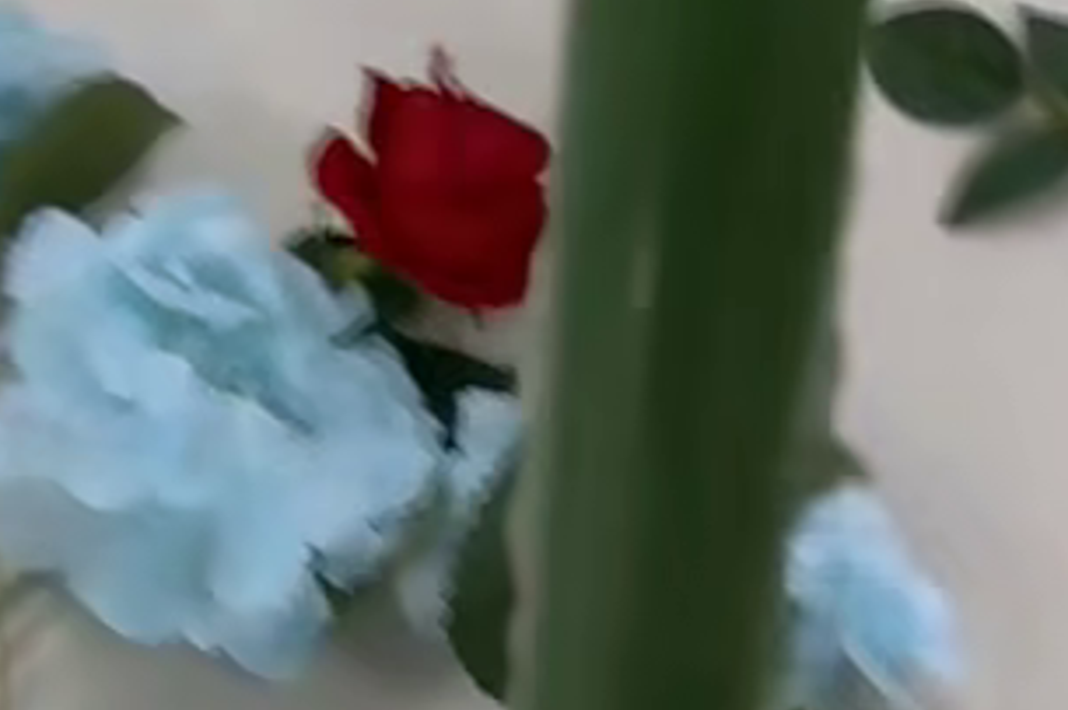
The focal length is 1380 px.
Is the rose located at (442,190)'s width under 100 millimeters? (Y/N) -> Y
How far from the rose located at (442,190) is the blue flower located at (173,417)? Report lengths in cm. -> approximately 11.8 centimeters
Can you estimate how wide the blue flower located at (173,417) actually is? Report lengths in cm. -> approximately 15.3 centimeters
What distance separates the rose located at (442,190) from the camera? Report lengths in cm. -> approximately 45.5 centimeters
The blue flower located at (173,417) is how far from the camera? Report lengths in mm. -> approximately 402 millimeters
